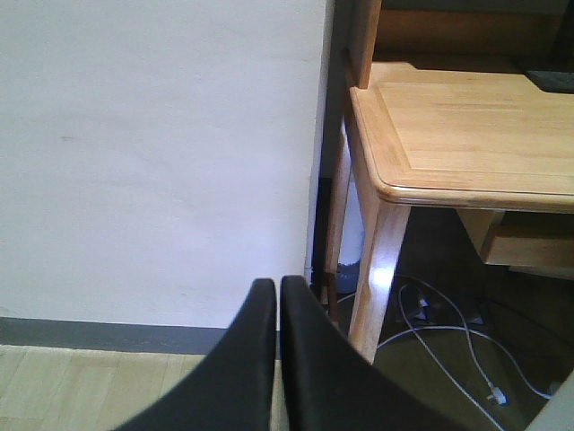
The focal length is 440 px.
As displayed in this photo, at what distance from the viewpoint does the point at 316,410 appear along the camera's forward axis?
2.44 inches

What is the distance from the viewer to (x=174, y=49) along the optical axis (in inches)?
27.97

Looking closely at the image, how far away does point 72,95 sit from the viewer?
2.502ft

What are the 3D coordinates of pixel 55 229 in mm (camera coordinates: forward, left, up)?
(938, 466, -70)

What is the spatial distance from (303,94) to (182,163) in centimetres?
26.2

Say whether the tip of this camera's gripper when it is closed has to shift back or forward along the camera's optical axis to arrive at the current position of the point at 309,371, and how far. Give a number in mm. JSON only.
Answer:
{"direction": "back", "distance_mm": 47}

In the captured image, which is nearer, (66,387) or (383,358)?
(66,387)

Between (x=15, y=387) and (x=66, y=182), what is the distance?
571mm

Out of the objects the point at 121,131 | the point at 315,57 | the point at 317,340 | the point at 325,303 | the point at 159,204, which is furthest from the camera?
the point at 325,303

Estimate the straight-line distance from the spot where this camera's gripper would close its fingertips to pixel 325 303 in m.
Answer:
1.161

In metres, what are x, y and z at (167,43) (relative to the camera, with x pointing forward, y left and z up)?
(0.705, 0.174, 0.241)

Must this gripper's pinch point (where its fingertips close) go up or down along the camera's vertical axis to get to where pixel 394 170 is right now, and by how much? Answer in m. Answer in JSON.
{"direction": "up", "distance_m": 0.061}

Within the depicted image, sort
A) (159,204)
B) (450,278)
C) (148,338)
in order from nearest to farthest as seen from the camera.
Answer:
(159,204), (148,338), (450,278)

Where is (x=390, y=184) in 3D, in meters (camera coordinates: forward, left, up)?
(0.502, -0.128, 0.013)

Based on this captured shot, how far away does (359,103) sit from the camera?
69.3cm

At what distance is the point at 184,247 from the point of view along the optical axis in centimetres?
95.2

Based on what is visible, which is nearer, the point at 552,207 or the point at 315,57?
the point at 552,207

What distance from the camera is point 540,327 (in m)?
1.286

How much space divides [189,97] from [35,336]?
0.799 metres

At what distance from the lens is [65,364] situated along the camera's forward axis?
112.5 centimetres

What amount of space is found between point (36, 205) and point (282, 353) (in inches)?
36.92

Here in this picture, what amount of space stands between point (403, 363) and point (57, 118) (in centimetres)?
100.1

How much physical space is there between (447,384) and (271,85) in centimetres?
88.4

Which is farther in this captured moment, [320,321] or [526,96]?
[526,96]

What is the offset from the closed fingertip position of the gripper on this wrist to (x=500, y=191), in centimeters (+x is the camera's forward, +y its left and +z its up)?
(37.5, -24.7, 3.5)

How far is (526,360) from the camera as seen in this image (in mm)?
1195

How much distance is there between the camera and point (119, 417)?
3.321ft
